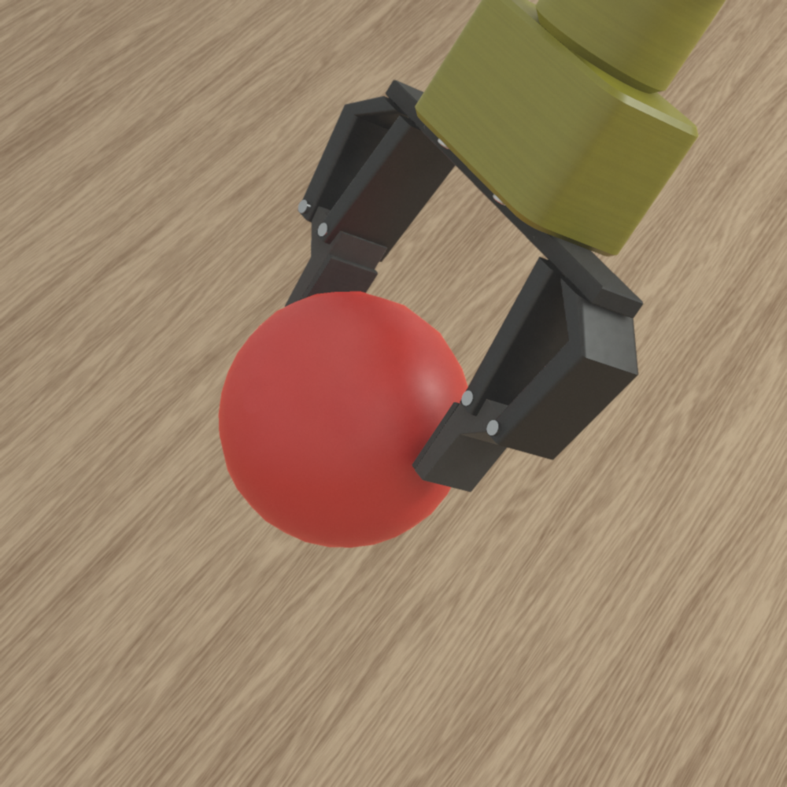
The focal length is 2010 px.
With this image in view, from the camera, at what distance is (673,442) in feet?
3.90

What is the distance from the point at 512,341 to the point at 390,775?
0.44m

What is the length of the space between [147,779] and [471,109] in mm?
481

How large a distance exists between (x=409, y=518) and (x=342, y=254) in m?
0.09

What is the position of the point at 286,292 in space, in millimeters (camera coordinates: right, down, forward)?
(-70, -67, 1330)

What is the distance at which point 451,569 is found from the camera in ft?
3.61

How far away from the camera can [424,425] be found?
614 mm

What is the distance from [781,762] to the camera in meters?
0.98

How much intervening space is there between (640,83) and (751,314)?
727 millimetres

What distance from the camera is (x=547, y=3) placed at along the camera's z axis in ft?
1.95

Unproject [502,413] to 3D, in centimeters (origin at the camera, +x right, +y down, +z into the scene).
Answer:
(3.2, 0.6, 58.6)

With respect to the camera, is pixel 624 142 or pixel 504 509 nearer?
pixel 624 142

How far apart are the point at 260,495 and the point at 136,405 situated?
0.61 metres

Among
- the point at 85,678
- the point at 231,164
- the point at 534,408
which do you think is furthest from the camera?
the point at 231,164

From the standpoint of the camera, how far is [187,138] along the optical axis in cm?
150.5

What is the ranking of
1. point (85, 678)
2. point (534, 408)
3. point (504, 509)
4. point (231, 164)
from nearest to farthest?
point (534, 408) < point (85, 678) < point (504, 509) < point (231, 164)

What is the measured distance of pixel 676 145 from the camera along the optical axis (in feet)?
1.94

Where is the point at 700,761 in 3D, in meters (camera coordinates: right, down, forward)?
(0.149, 0.179, 0.979)

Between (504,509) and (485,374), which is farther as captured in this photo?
(504,509)

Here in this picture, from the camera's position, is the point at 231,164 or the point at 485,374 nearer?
the point at 485,374

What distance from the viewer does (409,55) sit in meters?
1.61

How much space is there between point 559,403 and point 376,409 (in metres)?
0.06

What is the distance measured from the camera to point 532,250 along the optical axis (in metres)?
1.37
